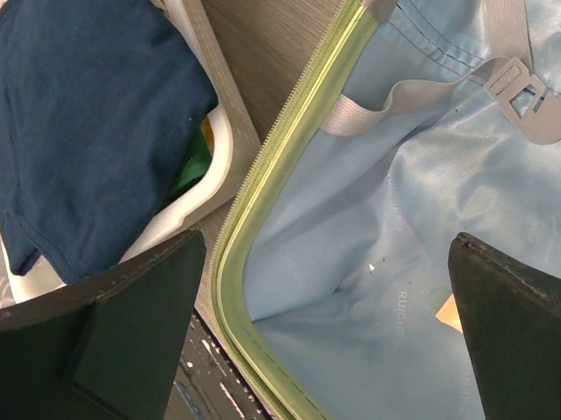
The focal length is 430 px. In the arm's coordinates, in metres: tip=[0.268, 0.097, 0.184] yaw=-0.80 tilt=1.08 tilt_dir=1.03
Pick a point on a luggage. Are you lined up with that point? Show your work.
Luggage: pixel (557, 146)
Spot straight below the gripper: (427, 246)
Gap right in the image: about 0.085 m
Gap up in the image: about 0.061 m
Image right, in the arm's axes = (cos(yaw), sin(yaw)) = (cos(-0.80), sin(-0.80)) = (0.697, -0.717)
Image up, in the arm's axes = (-sin(yaw), cos(yaw)) = (0.717, 0.697)
Move = gap right * image right + gap up * image up = 0.085 * (0.697, -0.717) + 0.061 * (0.717, 0.697) = (0.103, -0.018) m
Goal = tip + move = (0.268, 0.097) + (0.103, -0.018) = (0.371, 0.079) m
Distance to move = sqrt(0.103^2 + (-0.018)^2) = 0.105 m
Lined up (within 0.02 m)? 0.105 >= 0.02, so no
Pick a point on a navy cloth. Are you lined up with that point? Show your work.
Navy cloth: pixel (89, 72)
Spot straight below the gripper: (427, 246)
Gap right in the image: about -0.198 m
Gap up in the image: about 0.118 m
Image right, in the arm's axes = (cos(yaw), sin(yaw)) = (cos(-0.80), sin(-0.80)) = (0.697, -0.717)
Image up, in the arm's axes = (-sin(yaw), cos(yaw)) = (0.717, 0.697)
Move = gap right * image right + gap up * image up = -0.198 * (0.697, -0.717) + 0.118 * (0.717, 0.697) = (-0.053, 0.224) m
Goal = tip + move = (0.268, 0.097) + (-0.053, 0.224) = (0.215, 0.321) m
Distance to move = sqrt((-0.053)^2 + 0.224^2) = 0.230 m
Lined up (within 0.02 m)? 0.230 >= 0.02, so no
